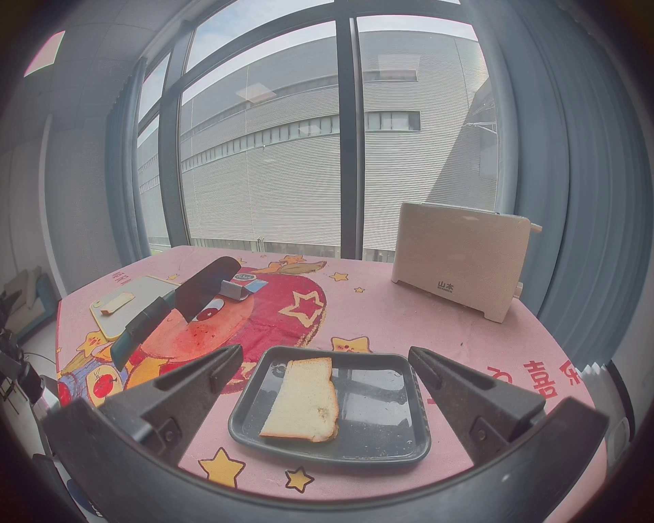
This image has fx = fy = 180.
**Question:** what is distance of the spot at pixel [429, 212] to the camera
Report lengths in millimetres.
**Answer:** It's about 259 mm away.

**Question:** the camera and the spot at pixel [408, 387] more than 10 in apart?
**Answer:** no

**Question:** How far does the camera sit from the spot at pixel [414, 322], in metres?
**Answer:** The camera is 0.227 m from the spot at pixel [414, 322].

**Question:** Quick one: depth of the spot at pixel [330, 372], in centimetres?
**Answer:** Somewhere near 15.7 cm.

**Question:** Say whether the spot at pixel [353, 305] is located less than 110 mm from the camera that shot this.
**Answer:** no

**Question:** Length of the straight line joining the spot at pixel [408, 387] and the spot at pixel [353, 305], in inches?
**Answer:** About 6.0 in, straight-line.

